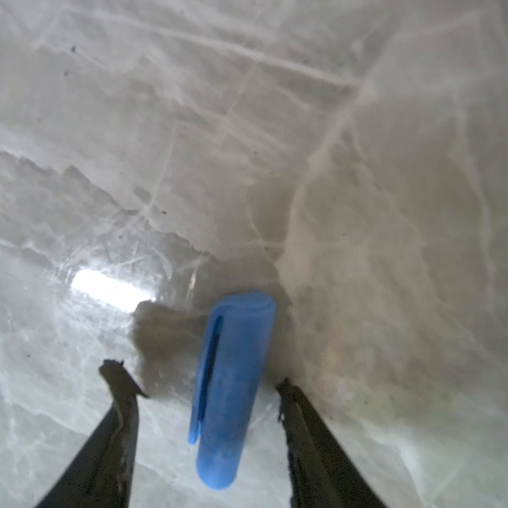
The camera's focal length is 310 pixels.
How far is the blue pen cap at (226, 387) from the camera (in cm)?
8.8
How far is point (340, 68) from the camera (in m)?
0.071
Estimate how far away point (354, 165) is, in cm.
7.7
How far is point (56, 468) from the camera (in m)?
0.116
